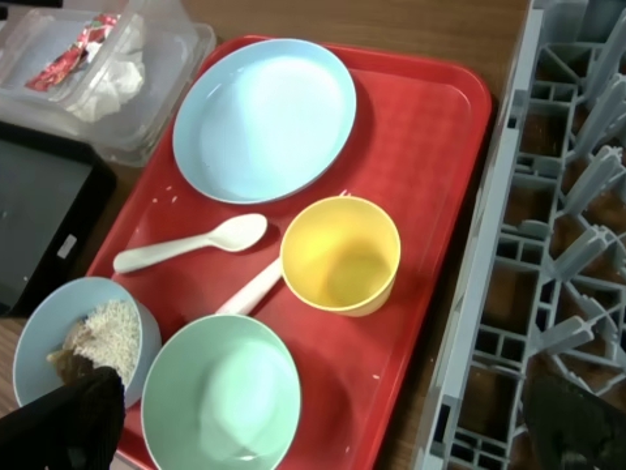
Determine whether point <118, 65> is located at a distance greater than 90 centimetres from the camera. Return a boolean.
false

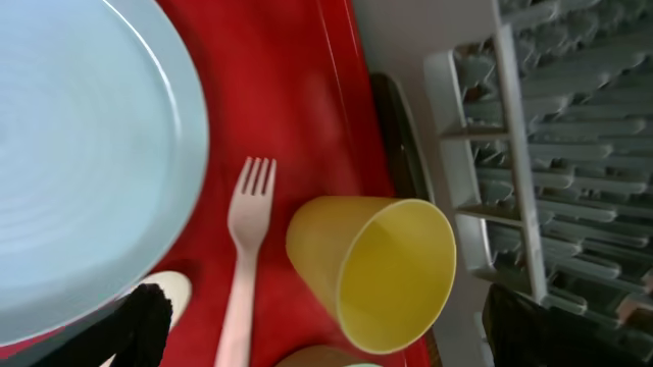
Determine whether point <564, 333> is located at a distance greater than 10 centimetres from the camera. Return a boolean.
false

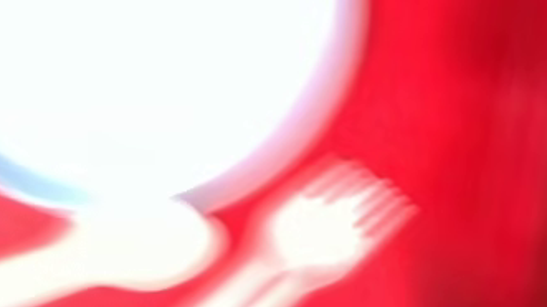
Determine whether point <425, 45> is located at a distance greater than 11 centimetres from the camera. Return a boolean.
true

